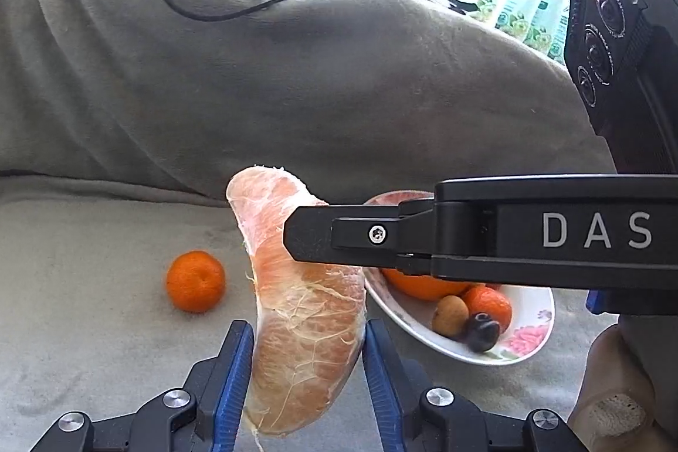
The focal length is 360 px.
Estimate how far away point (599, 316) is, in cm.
28.1
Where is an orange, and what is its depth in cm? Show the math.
Location: (196, 285)
Edge pixels: (195, 251), (195, 312)
Span in pixels = 312 - 251 = 61 px
Actual span ≈ 3.7 cm
Distance from the camera = focal length × actual span / span in pixels = 360 × 3.7 / 61 = 21.8 cm
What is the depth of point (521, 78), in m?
0.265
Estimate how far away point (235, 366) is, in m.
0.093
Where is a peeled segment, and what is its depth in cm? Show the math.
Location: (309, 306)
Edge pixels: (257, 302), (364, 293)
Span in pixels = √((364 - 257)² + (302 - 293)²) = 107 px
Actual span ≈ 3.7 cm
Distance from the camera = focal length × actual span / span in pixels = 360 × 3.7 / 107 = 12.4 cm
